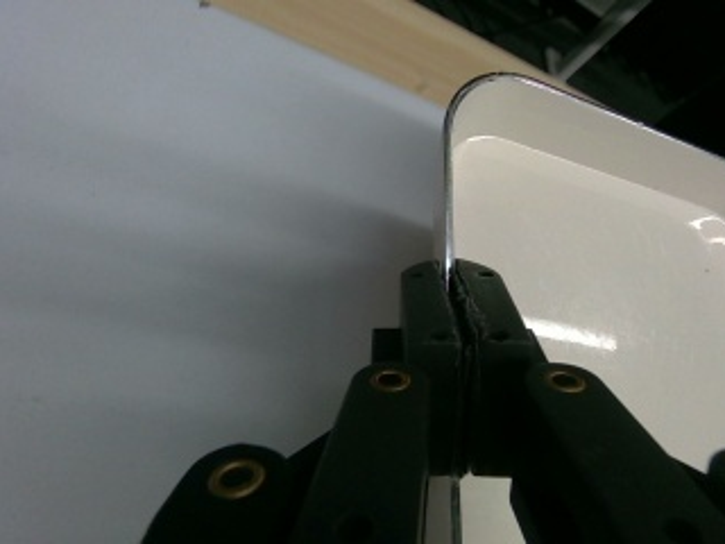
| the spot at pixel 164,273 camera depth (cm) | 13 |
| estimated depth of the spot at pixel 345,32 (cm) | 23 |
| measured depth of the spot at pixel 490,57 (cm) | 28 |
| d(the spot at pixel 171,438, the spot at pixel 345,32) (cm) | 19 |
| the spot at pixel 7,515 distance to camera (cm) | 10 |
